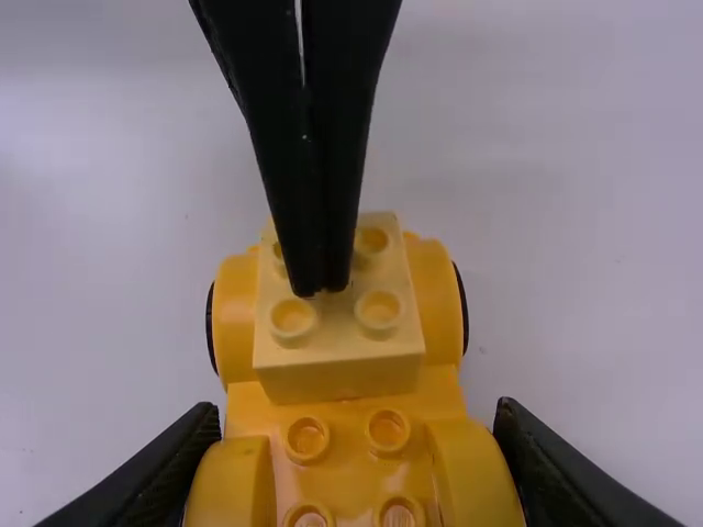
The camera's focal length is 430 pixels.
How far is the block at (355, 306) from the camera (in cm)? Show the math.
Real size ≈ 3.0 cm
Edge pixels: (255, 318), (415, 299)
Size in pixels = sqrt((415 - 255)^2 + (318 - 299)^2) = 161 px
Distance = focal length * real size / size in pixels = 430 * 3.0 / 161 = 8.0 cm
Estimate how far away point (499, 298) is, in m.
0.129
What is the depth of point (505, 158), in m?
0.166
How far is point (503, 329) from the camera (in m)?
0.123
